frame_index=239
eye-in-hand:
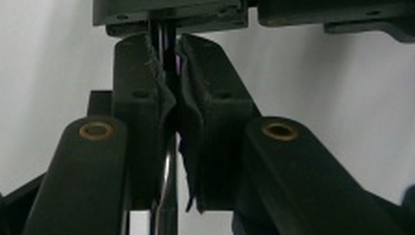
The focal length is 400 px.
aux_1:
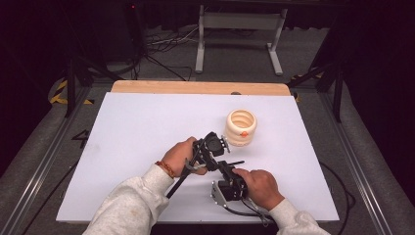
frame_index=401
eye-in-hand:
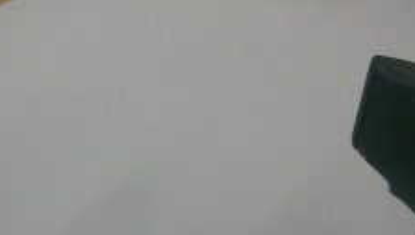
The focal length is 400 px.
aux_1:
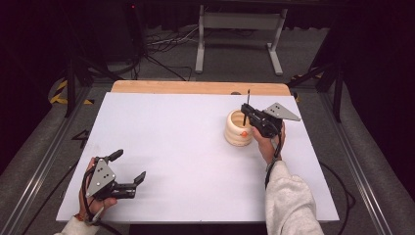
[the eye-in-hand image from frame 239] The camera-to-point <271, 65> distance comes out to 0.17 meters.
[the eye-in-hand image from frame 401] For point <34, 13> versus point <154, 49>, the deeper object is point <34, 13>.
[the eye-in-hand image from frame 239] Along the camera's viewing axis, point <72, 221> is 0.06 meters out.
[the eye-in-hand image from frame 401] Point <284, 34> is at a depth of 0.31 meters.
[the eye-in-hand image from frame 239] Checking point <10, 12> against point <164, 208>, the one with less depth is point <164, 208>.
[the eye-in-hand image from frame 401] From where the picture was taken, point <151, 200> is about 0.20 meters away.
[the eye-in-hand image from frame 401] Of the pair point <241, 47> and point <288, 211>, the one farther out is point <241, 47>.
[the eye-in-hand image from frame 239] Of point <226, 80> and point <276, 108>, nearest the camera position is point <226, 80>.
